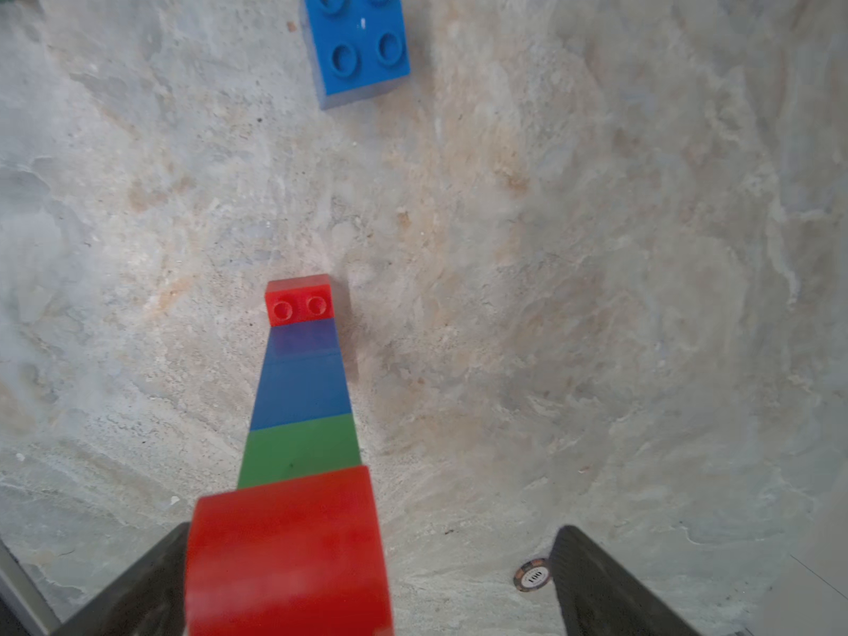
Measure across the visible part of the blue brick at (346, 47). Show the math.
Real span: about 3.3 cm
Edges: (310, 54), (405, 37)
Span in pixels = sqrt((405 - 310)^2 + (54 - 37)^2) = 97 px
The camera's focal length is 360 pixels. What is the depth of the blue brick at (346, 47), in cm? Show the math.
Depth = focal length * real span / span in pixels = 360 * 3.3 / 97 = 12.2 cm
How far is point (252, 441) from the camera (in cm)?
9.6
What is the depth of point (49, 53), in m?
0.139
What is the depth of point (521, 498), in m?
0.290
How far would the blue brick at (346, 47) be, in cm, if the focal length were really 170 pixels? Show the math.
Depth = focal length * real span / span in pixels = 170 * 3.3 / 97 = 5.8 cm
